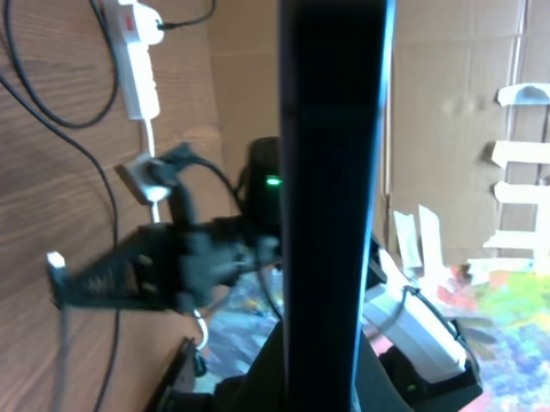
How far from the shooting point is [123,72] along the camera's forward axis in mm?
529

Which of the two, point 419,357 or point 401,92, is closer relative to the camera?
point 419,357

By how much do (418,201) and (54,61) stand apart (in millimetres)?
856

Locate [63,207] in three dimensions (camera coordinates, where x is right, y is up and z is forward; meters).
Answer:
(-0.228, -0.002, 0.420)

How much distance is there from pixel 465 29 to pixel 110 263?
914mm

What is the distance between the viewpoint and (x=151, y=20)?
0.526 meters

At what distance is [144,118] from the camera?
1.858 feet

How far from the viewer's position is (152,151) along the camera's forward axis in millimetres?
612

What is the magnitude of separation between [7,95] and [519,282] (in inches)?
47.27

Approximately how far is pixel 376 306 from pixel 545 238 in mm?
873

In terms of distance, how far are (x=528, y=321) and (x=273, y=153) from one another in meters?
1.122

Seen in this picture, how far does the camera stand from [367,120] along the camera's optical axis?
4.5 centimetres

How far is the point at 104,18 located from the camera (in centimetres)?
50.5

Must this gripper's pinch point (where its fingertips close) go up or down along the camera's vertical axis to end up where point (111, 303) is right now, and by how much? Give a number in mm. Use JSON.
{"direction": "down", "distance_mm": 41}

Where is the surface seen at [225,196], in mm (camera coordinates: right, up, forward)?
(-131, 26, 1010)

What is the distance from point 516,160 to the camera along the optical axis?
0.912 meters

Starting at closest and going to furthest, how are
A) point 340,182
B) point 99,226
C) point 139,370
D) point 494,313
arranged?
point 340,182 → point 99,226 → point 139,370 → point 494,313

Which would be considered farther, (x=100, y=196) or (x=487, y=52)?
(x=487, y=52)

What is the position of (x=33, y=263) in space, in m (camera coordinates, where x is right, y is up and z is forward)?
(-0.233, -0.056, 0.377)

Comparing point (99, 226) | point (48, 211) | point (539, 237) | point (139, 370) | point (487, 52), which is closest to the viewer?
point (48, 211)

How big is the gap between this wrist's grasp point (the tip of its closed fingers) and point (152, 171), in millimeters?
237

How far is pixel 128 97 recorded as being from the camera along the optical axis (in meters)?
0.546

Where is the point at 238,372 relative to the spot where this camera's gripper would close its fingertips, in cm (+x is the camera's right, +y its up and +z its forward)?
(-11.8, -49.0, 108.2)

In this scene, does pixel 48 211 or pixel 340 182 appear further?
pixel 48 211

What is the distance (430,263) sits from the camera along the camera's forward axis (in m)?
1.035

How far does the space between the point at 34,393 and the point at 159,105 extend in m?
0.454

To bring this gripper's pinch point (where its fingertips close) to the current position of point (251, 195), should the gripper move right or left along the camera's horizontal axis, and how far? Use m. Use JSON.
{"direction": "left", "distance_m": 0.026}
